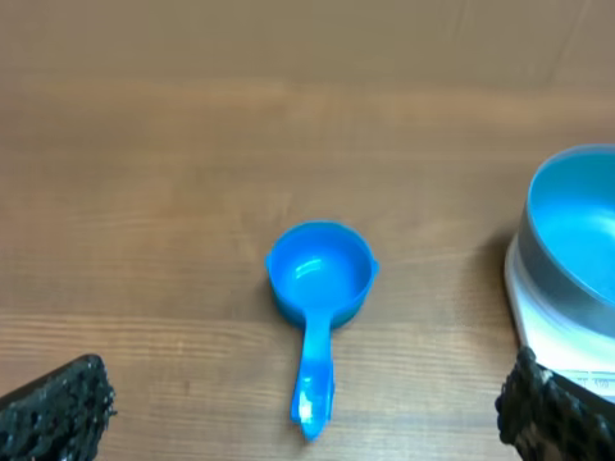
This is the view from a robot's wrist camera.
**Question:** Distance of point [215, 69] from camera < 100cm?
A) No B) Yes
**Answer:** B

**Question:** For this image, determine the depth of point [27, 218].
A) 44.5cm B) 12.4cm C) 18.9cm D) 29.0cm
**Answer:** A

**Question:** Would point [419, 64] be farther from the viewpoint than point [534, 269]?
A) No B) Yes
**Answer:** B

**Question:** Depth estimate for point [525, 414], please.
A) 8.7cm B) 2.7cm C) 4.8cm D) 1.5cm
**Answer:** A

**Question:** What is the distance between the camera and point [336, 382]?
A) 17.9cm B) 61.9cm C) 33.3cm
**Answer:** C

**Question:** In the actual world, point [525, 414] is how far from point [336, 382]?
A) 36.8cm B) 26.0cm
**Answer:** B

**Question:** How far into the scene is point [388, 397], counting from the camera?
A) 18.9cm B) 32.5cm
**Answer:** B

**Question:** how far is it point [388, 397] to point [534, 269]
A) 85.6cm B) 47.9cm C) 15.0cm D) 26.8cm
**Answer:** C

